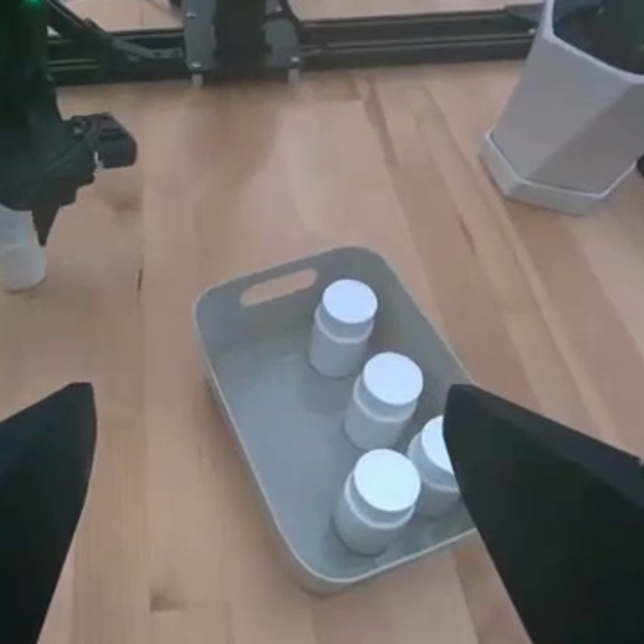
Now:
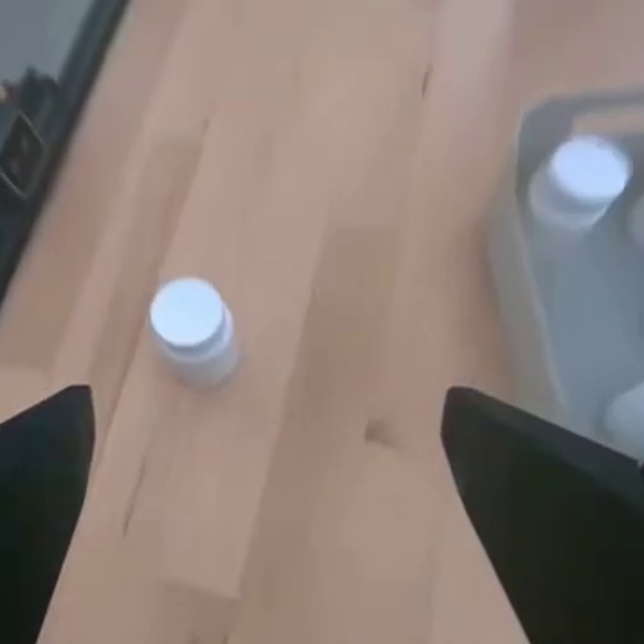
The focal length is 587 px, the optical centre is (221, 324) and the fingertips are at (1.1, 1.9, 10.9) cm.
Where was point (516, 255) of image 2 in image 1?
[223, 406]
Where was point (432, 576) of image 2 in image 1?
out of view
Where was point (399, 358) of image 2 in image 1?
[166, 520]
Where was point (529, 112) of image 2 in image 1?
[200, 299]
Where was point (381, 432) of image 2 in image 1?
[165, 596]
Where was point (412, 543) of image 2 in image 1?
out of view
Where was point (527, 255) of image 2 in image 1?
[225, 399]
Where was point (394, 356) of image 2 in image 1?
[161, 520]
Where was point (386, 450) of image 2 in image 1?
[172, 612]
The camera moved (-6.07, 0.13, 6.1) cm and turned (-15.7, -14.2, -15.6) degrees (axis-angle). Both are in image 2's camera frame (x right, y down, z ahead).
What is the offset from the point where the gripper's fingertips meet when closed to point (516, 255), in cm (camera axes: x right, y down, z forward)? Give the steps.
Same point in image 1: (223, 406)
Lens distortion: small
With the camera's turn undone = (223, 406) rotated by (15.7, 14.2, 15.6) degrees = (370, 263)
Parallax in x = 370 - 516 = -146 px
Pixels from centre = 370 - 221 = 149 px
Depth = (focal length * move right - pixels from centre * move ahead) / parallax = (587 * (-6.07) - 149 * 6.1) / (-146) = (-3563.09 - 908.9) / (-146) = -4471.99 / (-146) = 30.6 cm
Right of the camera = (x - centre x) * depth / focal length = (516 - 221) * 30.6 / 587 = 15.4 cm
Down from the camera = (y - centre y) * depth / focal length = (255 - 324) * 30.6 / 587 = -3.6 cm
Offset = (right, down, depth) - fingertips = (15.4, -3.6, 30.6) - (1.1, 1.9, 10.9) = (14.3, -5.5, 19.7) cm
Between the fingers? no
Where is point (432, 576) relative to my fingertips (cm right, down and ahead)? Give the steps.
Same point in image 1: out of view, so can't triangulate
Depth by eye ≈ 29.6 cm
Right of the camera = (x - centre x) * depth / focal length = (432 - 221) * 29.6 / 587 = 10.6 cm
Down from the camera = (y - centre y) * depth / focal length = (576 - 324) * 29.6 / 587 = 12.7 cm
Offset = (right, down, depth) - fingertips = (10.6, 12.7, 29.6) - (1.1, 1.9, 10.9) = (9.5, 10.8, 18.7) cm
Between the fingers? no
